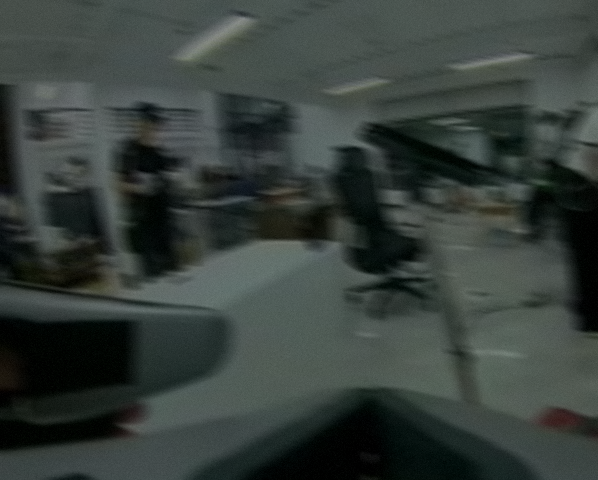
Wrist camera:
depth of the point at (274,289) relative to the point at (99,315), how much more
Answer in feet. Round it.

Along the optical axis, the point at (274,289) is offset behind the point at (99,315) by 4 feet.

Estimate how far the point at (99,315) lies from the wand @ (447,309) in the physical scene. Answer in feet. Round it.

A string stretched from the wand @ (447,309) to the point at (99,315) would measure 2 feet.

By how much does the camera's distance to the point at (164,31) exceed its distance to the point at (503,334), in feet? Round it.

The range offset of the point at (164,31) beyond the point at (503,334) is 6 feet.

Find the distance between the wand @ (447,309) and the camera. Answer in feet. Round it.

The estimated depth of the wand @ (447,309) from the camera is 2 feet.

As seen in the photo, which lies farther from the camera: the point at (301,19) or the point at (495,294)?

Of the point at (301,19) and the point at (495,294), the more distant from the viewpoint is the point at (301,19).

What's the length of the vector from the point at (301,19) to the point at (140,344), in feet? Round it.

The 3D distance between the point at (301,19) and the point at (140,344) comes to 13 feet.

